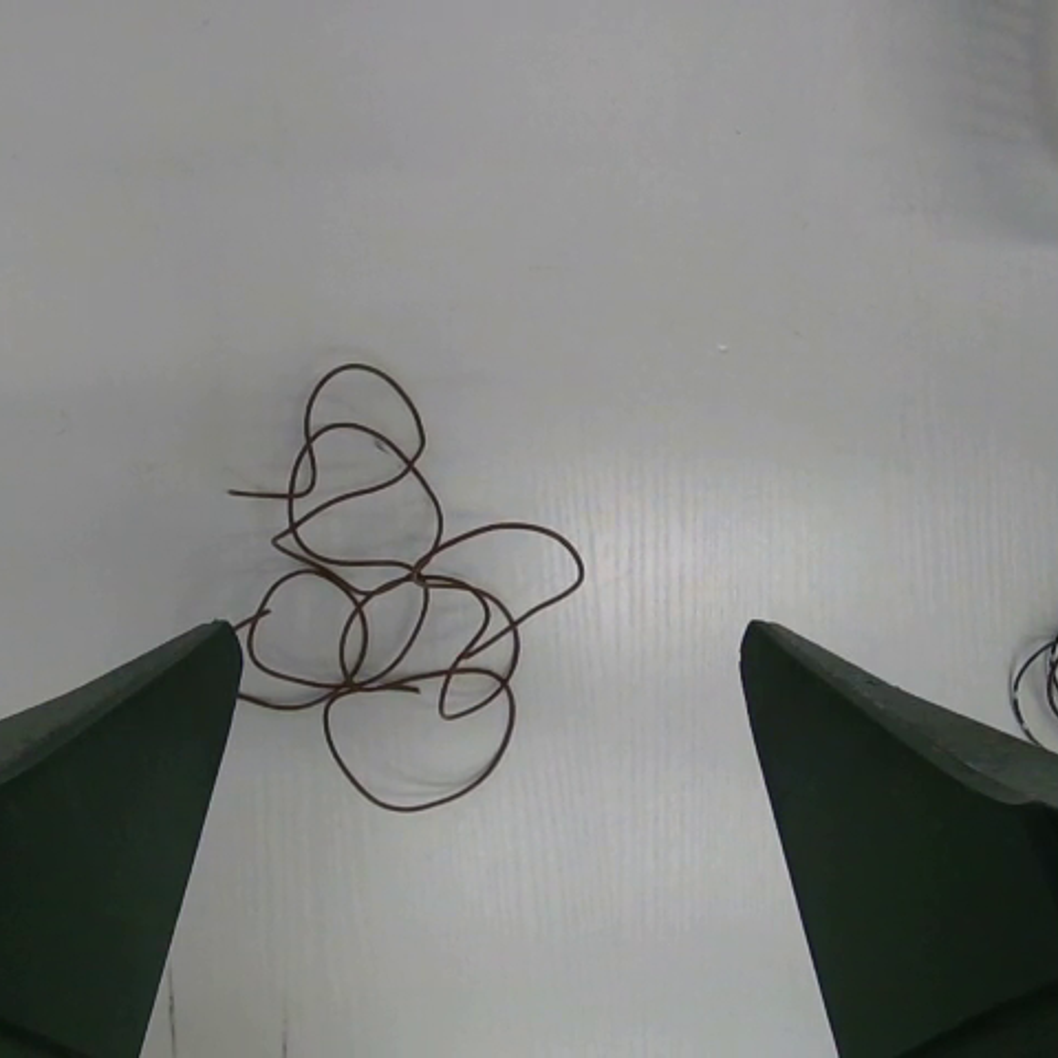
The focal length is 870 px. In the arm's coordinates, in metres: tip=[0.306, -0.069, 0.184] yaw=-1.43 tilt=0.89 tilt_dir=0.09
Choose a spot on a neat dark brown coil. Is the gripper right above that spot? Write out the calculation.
Neat dark brown coil: pixel (419, 574)
Going straight down, the gripper lands at: (463, 591)
Offset right in the image ~ -0.016 m
Offset up in the image ~ 0.006 m
Image right, in the arm's axes = (cos(yaw), sin(yaw)) = (cos(-1.43), sin(-1.43)) = (0.140, -0.990)
Image up, in the arm's axes = (-sin(yaw), cos(yaw)) = (0.990, 0.140)
Move = offset right * image right + offset up * image up = -0.016 * (0.140, -0.990) + 0.006 * (0.990, 0.140) = (0.004, 0.017) m
New position = tip + move = (0.306, -0.069) + (0.004, 0.017) = (0.310, -0.052) m
Length of the move = sqrt(0.004**2 + 0.017**2) = 0.017 m
Lined up (within 0.02 m)? 0.017 < 0.02, so yes
